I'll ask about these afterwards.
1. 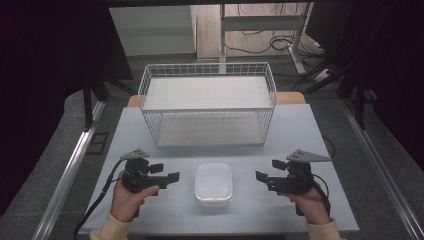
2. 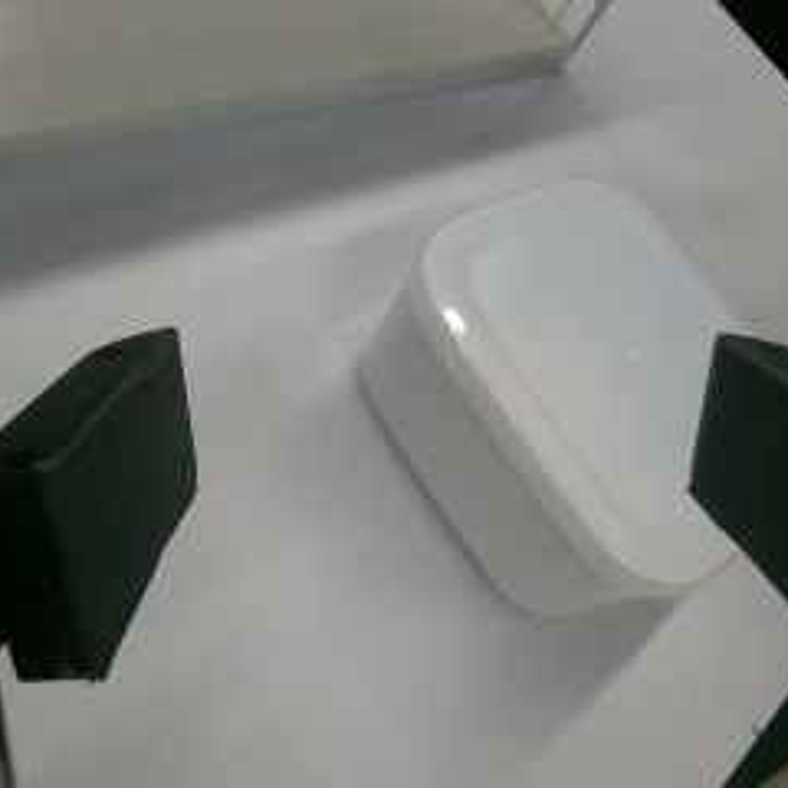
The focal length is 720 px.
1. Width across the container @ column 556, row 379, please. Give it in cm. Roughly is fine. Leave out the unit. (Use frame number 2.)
12
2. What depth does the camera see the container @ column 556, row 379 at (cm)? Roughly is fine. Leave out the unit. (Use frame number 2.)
20
